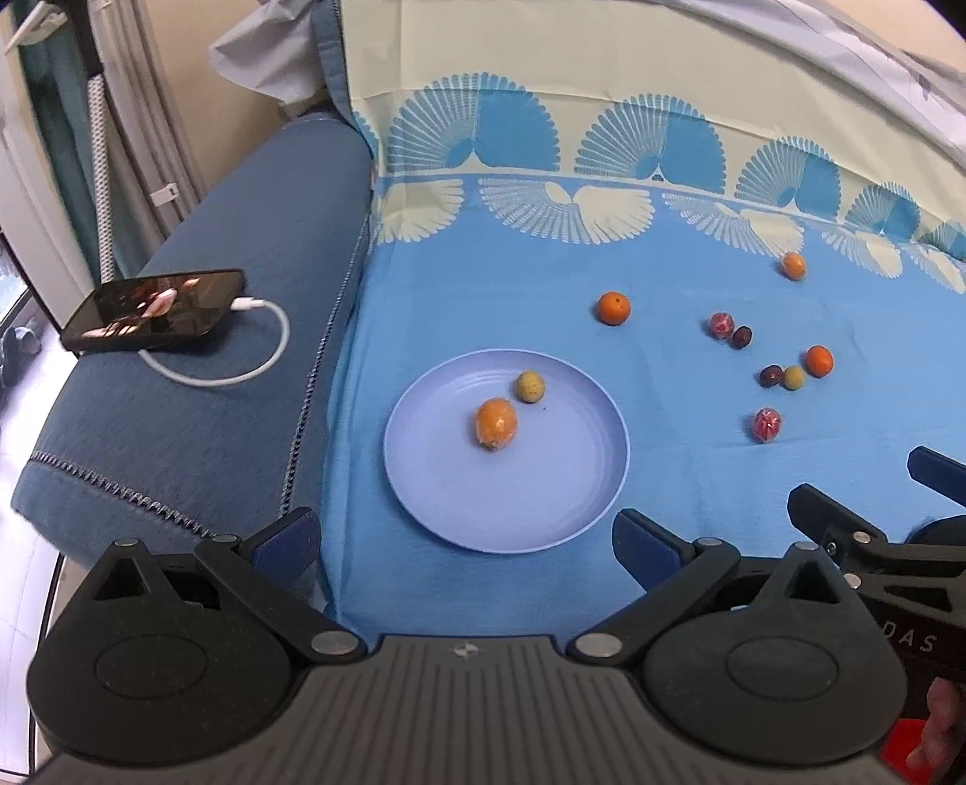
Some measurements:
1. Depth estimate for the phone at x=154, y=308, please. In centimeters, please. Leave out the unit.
26.9
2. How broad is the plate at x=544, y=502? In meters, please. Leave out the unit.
0.204
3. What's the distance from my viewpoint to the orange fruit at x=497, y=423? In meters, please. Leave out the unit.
0.370
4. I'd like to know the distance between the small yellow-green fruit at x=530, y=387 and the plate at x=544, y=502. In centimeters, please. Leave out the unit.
10.8
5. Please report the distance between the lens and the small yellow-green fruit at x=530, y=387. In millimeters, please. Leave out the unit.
406
